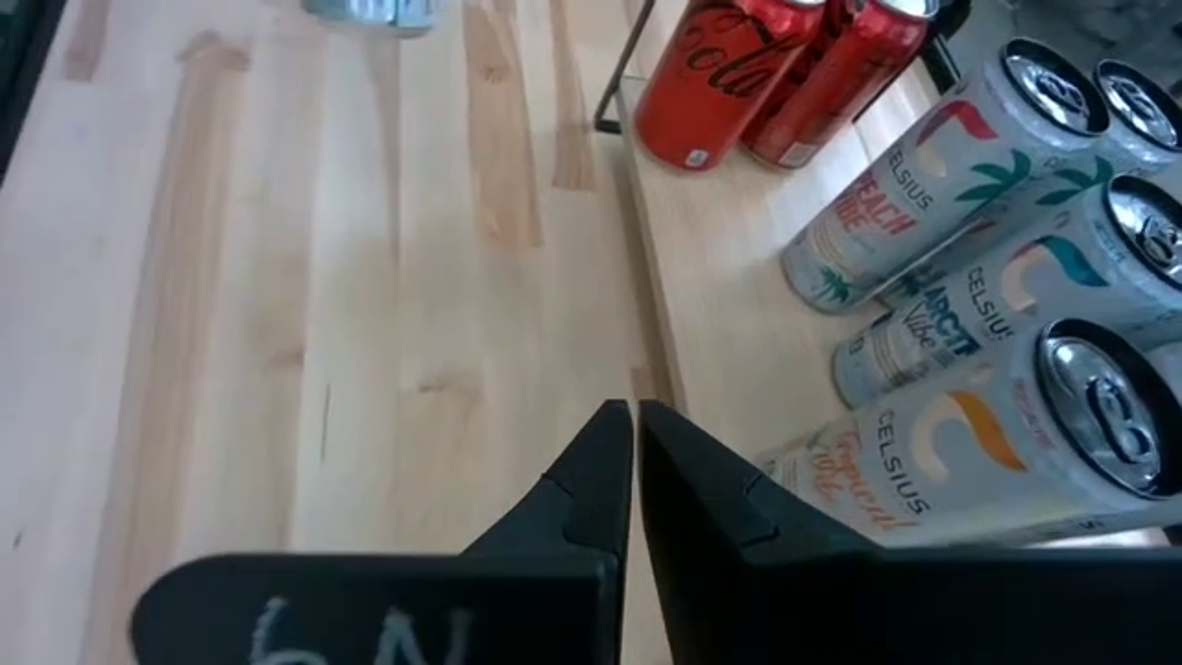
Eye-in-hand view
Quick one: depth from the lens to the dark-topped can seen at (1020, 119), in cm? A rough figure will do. 24 centimetres.
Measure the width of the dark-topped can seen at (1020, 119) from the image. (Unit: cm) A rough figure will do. 5 centimetres.
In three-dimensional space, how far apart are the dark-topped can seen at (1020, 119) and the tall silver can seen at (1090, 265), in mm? 65 millimetres.
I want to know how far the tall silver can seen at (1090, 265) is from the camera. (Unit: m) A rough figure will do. 0.22 metres.
